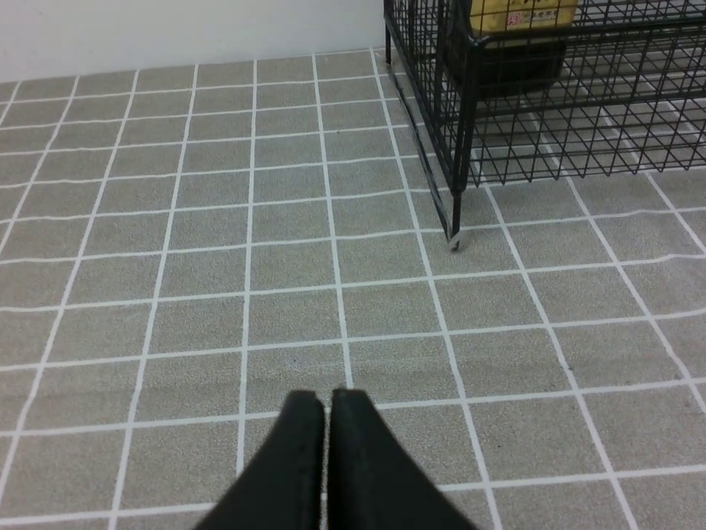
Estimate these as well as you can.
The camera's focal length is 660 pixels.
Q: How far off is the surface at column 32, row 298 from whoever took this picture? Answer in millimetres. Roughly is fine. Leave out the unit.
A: 337
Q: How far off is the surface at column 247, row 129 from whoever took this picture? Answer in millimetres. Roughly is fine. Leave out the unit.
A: 471
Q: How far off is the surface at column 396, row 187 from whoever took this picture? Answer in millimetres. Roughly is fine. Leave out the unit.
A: 410
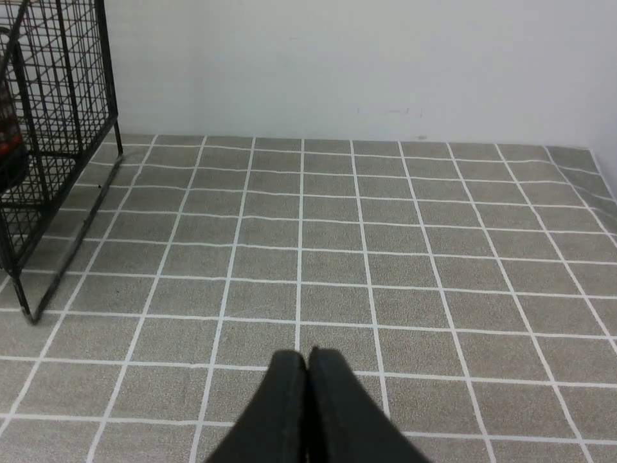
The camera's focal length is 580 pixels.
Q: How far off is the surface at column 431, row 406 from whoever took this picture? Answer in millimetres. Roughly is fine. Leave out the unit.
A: 316
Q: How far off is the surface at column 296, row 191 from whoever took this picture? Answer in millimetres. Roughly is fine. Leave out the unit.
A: 502
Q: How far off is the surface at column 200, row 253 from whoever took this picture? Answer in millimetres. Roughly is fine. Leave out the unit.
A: 421
